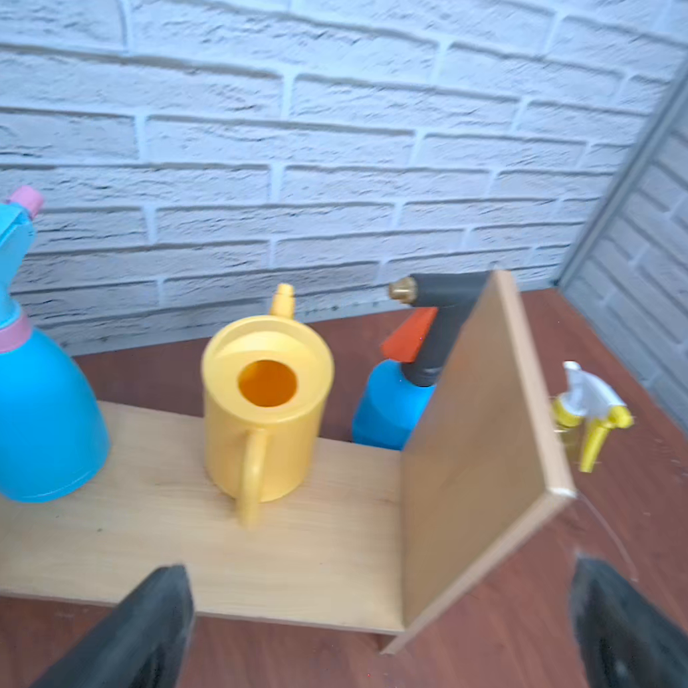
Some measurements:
What's the horizontal offset of the yellow spray bottle at pixel 591,411 from the tool tip in this view? (Unit: cm) Reply in plain English.
Answer: 19.3 cm to the right, approximately.
What's the horizontal offset of the yellow watering can at pixel 263,437 from the tool tip in this view? (Unit: cm) Reply in plain English.
Answer: 8.1 cm to the left, approximately.
What's the horizontal offset of the light-blue spray bottle at pixel 33,425 from the tool tip in this view? (Unit: cm) Reply in plain English.
Answer: 23.0 cm to the left, approximately.
What's the horizontal offset of the blue pump sprayer at pixel 389,404 from the tool tip in this view? (Unit: cm) Reply in plain English.
Answer: 0.5 cm to the right, approximately.
What's the horizontal offset of the shelf rack at pixel 474,453 from the tool tip in this view? (Unit: cm) Reply in plain English.
Answer: 5.6 cm to the right, approximately.
If the end effector travels 9 cm straight along where it's pointed, does it stop short of the yellow watering can at pixel 263,437?
Answer: yep
